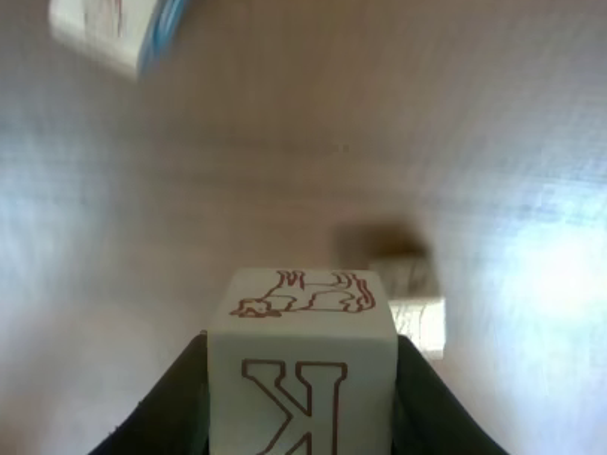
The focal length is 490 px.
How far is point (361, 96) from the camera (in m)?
0.18
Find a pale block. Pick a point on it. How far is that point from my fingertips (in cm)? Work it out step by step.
Where the fingertips would meet: pixel (297, 362), depth ≈ 9.5 cm
Pale block: pixel (300, 343), depth ≈ 7.6 cm
Ahead = object depth − fingertip depth = 7.6 − 9.5 = -1.9 cm
Right of the fingertips ≈ 0.1 cm
Down from the fingertips ≈ -1.0 cm
Straight-line distance = √(ahead² + right² + down²) = √((-1.9)² + 0.1² + (-1.0)²) = 2.1 cm
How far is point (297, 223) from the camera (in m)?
0.22
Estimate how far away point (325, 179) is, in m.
0.21
